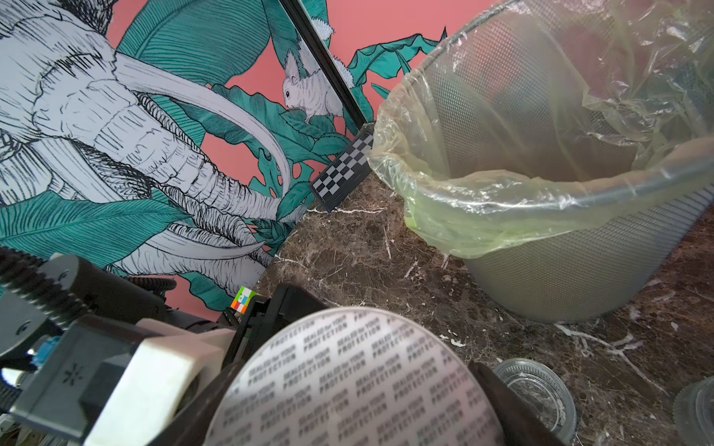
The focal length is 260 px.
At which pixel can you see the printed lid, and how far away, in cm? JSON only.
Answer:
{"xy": [358, 381], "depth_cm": 7.0}

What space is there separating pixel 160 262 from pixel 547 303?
2.506 ft

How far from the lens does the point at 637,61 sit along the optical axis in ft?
0.821

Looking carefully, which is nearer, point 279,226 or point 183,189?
point 183,189

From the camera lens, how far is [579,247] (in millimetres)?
198

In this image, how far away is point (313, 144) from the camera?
0.833 meters

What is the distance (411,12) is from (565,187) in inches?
22.67

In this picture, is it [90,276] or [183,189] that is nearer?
[90,276]

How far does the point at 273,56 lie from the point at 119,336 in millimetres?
772

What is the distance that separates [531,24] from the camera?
28.2 cm

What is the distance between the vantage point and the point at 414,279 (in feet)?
1.581

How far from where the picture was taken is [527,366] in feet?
1.057

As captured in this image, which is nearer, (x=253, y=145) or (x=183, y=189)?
(x=183, y=189)

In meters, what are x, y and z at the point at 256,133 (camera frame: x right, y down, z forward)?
(-0.277, -0.228, 0.703)

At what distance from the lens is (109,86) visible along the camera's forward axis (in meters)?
0.493

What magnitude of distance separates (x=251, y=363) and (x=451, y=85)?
34.1 cm

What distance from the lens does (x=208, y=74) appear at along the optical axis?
0.599 m

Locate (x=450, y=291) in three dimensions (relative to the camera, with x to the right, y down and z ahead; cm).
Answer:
(15.9, 11.0, 43.6)
